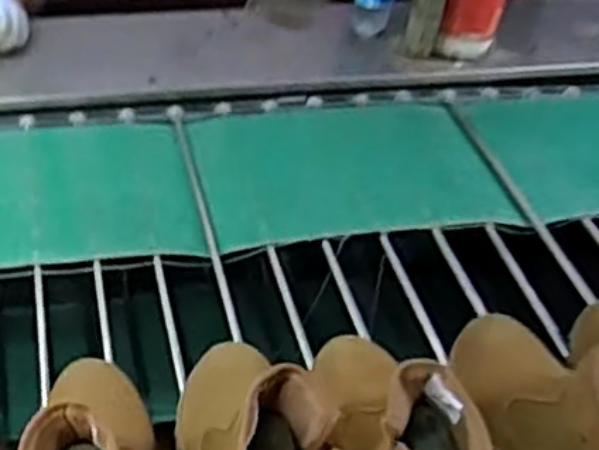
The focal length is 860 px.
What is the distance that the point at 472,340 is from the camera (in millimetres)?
858

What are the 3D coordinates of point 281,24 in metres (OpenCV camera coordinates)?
(-0.030, -0.310, 1.375)

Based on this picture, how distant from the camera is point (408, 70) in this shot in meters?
1.358

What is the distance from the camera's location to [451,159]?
1.224 m

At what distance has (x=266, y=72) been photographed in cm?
130.9

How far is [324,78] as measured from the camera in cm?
132.2

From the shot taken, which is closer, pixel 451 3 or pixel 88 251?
pixel 88 251

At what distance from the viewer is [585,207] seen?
1169 millimetres

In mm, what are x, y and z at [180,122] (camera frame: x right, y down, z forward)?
(-169, -144, 1213)

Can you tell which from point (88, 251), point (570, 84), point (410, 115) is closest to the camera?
point (88, 251)

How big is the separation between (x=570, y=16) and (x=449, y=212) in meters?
0.591

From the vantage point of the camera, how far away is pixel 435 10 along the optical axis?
1.327m

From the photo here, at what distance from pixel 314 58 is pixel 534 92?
1.121 ft

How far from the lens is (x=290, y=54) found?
134.0cm

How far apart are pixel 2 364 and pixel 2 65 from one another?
444 millimetres

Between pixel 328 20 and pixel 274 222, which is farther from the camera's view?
pixel 328 20

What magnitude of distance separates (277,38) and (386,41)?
0.166 meters

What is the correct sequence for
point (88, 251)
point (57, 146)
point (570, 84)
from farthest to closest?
point (570, 84) → point (57, 146) → point (88, 251)

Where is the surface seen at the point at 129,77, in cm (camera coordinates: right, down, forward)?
(-24.9, -21.6, 125.5)

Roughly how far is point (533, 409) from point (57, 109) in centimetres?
76.8

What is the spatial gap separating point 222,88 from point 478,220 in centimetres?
42.1

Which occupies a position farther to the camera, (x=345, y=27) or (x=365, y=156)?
(x=345, y=27)

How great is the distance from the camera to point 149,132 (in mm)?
1189
